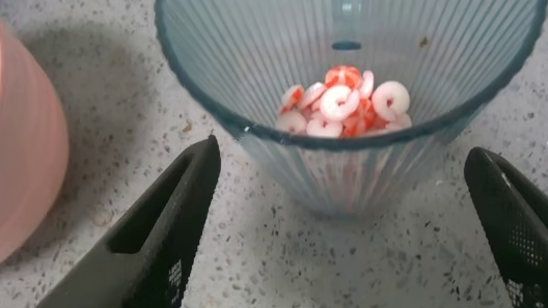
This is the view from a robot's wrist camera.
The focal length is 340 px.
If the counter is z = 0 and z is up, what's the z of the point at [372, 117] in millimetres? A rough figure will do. 24mm
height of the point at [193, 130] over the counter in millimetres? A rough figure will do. 0mm
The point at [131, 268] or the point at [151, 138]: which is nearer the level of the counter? the point at [151, 138]
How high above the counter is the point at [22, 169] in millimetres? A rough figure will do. 52mm
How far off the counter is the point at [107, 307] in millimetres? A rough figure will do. 98mm
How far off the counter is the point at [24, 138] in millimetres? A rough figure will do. 57mm
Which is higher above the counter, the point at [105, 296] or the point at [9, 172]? the point at [105, 296]
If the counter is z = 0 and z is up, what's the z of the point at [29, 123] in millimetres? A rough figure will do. 56mm
